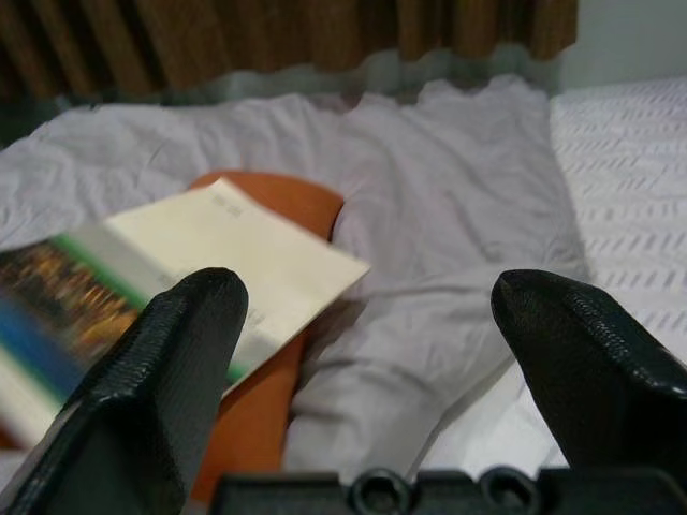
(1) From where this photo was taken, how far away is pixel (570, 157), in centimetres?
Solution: Approximately 73.1 centimetres
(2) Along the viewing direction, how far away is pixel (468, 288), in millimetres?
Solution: Approximately 406 millimetres
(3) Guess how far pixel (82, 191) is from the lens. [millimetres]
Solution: Approximately 809 millimetres
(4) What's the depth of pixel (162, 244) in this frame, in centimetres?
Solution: Approximately 36.4 centimetres
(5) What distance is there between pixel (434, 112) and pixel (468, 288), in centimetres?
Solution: Approximately 59.9 centimetres
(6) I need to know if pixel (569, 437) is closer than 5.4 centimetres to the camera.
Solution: No
